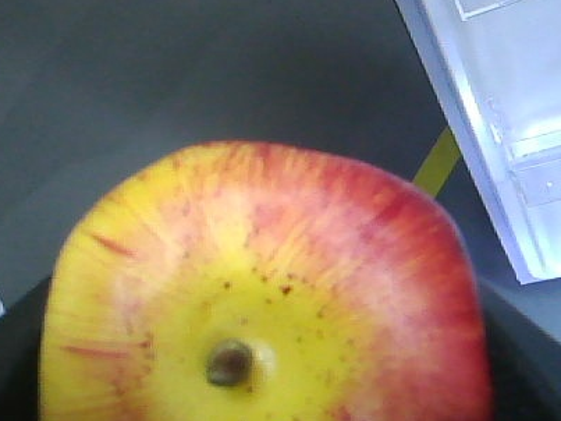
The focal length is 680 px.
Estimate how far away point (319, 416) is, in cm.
8.6
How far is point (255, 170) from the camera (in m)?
0.098
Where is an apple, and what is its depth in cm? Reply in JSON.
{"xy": [263, 333], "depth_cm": 8.9}
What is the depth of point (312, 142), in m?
1.409
